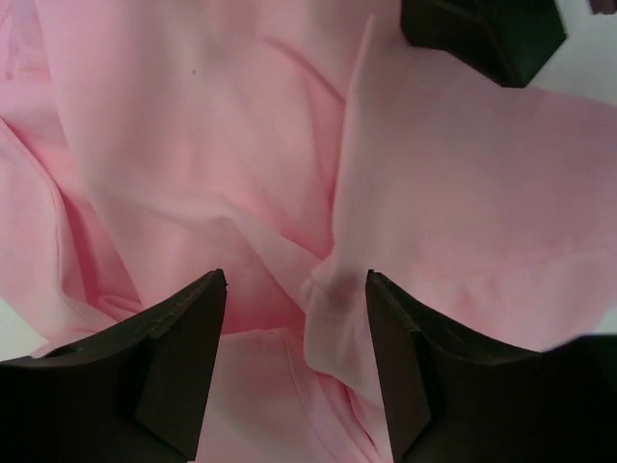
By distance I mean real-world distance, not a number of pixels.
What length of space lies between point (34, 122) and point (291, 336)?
0.166m

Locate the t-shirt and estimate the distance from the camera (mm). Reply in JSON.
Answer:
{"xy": [194, 145], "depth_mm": 187}

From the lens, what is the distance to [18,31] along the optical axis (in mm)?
182

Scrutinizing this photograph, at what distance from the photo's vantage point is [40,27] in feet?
0.594

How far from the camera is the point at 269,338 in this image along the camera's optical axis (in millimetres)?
185

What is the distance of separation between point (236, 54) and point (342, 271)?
4.68 inches

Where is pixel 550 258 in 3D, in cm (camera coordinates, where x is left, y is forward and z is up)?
(-12.4, 19.4, -1.4)

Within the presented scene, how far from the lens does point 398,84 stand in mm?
185

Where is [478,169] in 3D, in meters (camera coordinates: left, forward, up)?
(-0.085, 0.191, 0.032)

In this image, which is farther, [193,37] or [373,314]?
[193,37]

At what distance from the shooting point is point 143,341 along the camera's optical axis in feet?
0.260

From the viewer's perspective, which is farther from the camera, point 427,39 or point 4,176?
point 4,176

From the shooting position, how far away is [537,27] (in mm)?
108

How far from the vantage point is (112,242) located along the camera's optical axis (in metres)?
0.190

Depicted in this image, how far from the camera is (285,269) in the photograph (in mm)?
183

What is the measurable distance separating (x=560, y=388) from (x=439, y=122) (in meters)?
0.170

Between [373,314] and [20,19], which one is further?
[20,19]

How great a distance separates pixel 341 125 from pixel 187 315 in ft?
0.401
